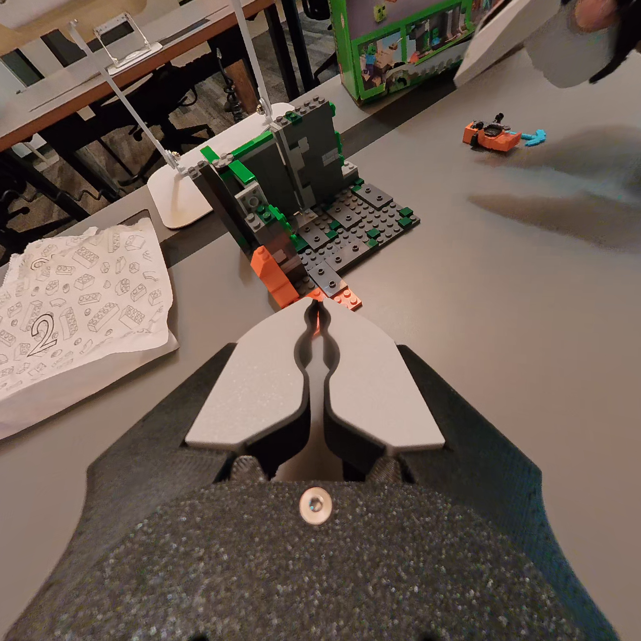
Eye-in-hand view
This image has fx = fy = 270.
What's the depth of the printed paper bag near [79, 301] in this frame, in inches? About 9.9 inches.
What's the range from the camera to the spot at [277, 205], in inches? 8.9 inches.
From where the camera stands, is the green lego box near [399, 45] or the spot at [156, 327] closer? The spot at [156, 327], by the look of it.
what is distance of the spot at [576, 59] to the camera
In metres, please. Estimated at 0.145 metres.
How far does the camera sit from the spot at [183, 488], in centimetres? Its depth is about 5.4 centimetres.
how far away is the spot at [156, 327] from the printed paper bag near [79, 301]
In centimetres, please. Looks like 10.6 centimetres.
